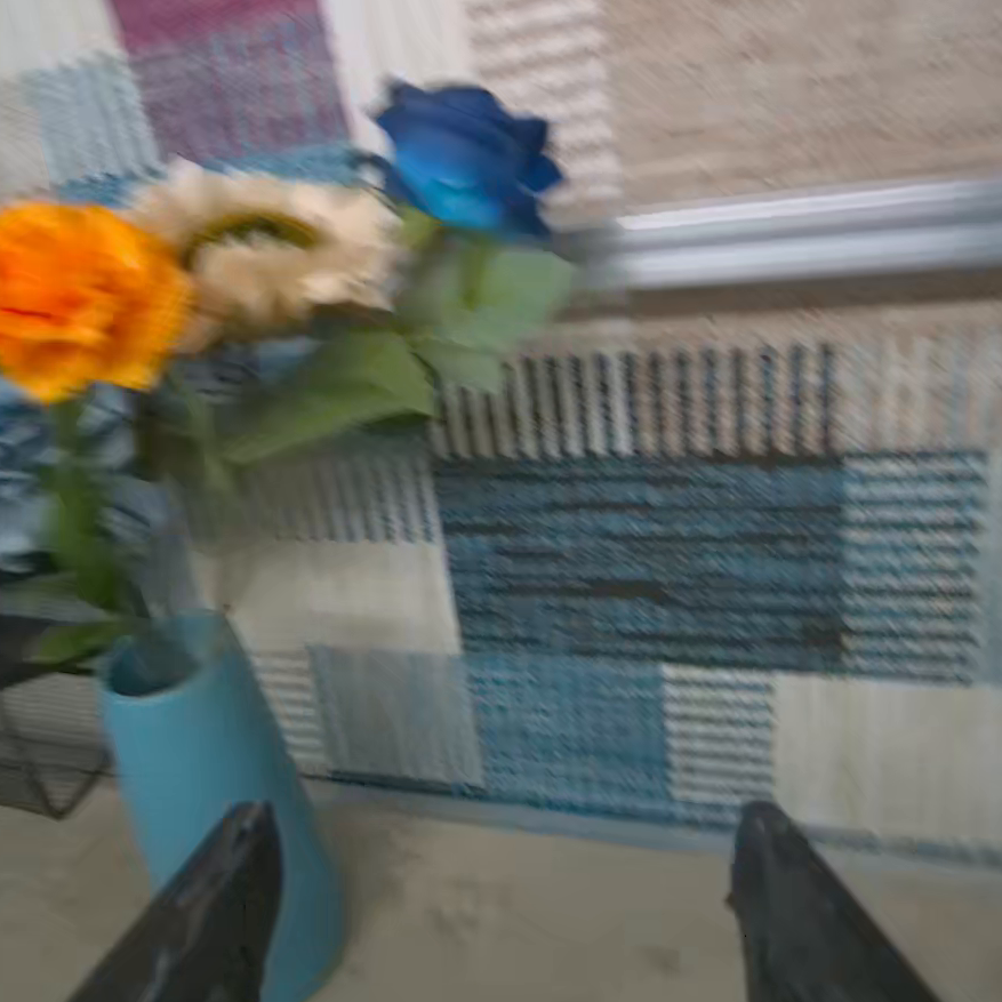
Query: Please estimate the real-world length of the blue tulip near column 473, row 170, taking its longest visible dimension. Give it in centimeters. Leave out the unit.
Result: 6.2
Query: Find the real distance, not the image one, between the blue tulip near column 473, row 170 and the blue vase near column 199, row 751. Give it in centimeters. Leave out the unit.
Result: 30.2
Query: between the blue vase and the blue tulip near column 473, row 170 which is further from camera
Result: blue vase
